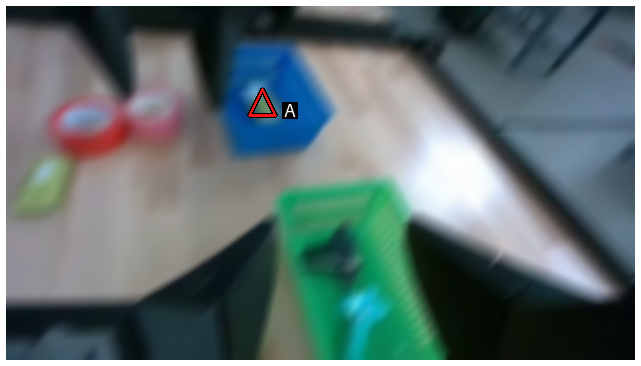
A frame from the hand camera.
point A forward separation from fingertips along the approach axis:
0.32 m
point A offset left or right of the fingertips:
0.08 m left
